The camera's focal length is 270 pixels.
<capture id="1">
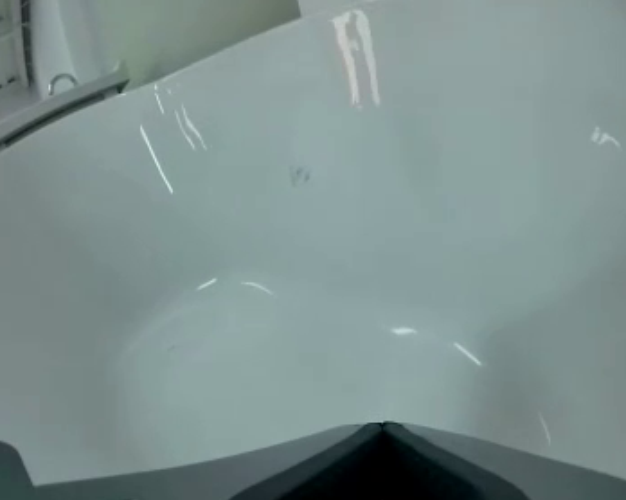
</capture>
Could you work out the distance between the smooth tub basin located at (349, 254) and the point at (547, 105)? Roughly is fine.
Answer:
30cm
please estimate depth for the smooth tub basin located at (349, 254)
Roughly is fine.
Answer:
39cm
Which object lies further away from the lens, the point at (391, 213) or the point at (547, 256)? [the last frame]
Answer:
The point at (391, 213)
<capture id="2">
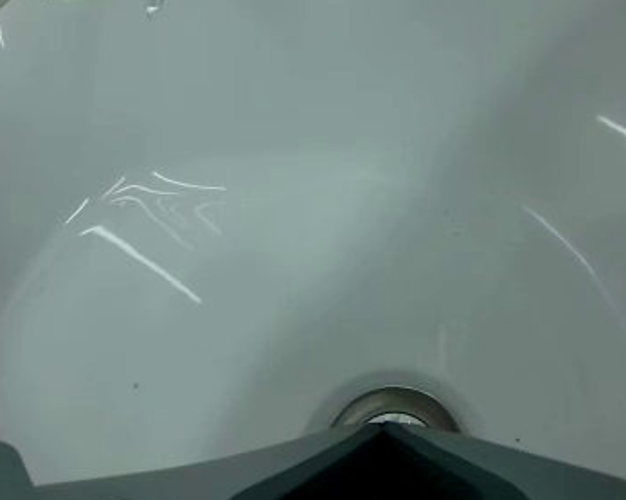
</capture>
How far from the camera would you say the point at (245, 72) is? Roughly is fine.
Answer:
23cm
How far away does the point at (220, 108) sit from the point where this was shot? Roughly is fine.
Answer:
26cm
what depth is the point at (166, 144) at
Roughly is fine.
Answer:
30cm
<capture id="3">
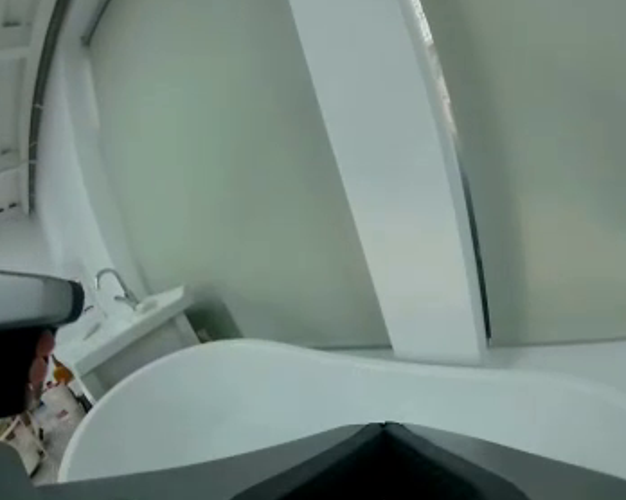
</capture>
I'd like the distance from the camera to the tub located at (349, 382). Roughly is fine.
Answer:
66cm
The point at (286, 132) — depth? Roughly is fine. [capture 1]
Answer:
41cm
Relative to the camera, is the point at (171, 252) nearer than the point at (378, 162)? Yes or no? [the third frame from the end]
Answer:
No
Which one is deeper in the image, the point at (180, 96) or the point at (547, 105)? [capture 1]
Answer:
The point at (180, 96)
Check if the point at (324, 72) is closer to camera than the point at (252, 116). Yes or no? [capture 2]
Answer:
Yes
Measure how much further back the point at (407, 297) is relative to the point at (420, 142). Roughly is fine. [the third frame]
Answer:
11cm
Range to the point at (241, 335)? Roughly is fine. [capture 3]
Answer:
126cm
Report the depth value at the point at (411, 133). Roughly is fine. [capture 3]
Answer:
45cm
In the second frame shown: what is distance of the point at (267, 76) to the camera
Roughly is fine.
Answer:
22cm
